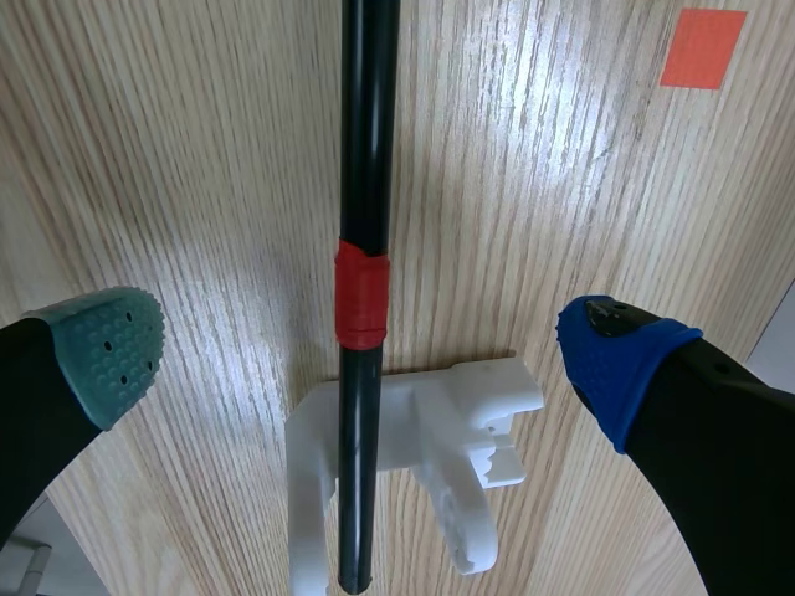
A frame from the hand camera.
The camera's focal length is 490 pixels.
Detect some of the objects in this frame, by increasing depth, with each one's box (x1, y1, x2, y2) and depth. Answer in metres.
black rod: [338, 0, 400, 594], 0.087 m
red square sticker: [660, 9, 747, 89], 0.128 m
white plastic bracket: [286, 358, 543, 596], 0.155 m

